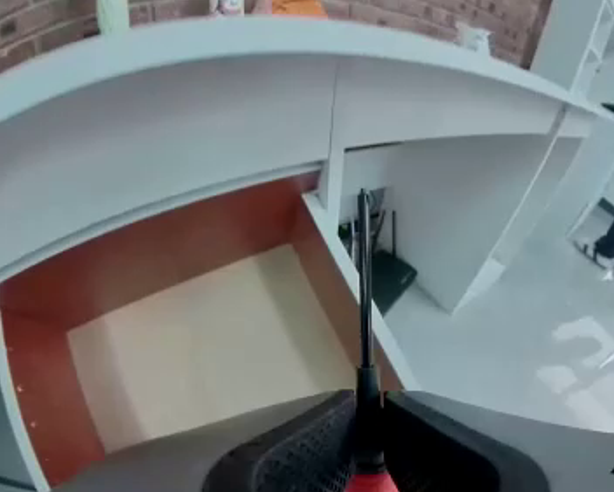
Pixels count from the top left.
The open drawer at <189, 341> — depth, in centimetres? Digits only. Answer: 24.5
What's the distance to the spot at <367, 44> from the camera position, in centimetres? Digits only. Answer: 9.3
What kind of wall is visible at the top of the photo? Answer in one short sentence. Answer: It is a brick wall.
From the camera, how far is the spot at <566, 234>, in centimetres? Digits only. Answer: 96.9
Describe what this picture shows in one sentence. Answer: A gripper holding a thin dark rod with a red end is in front of white furniture with an empty, open drawer.
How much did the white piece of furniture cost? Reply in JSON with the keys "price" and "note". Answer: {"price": null, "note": "The photo can't show what the furniture cost."}
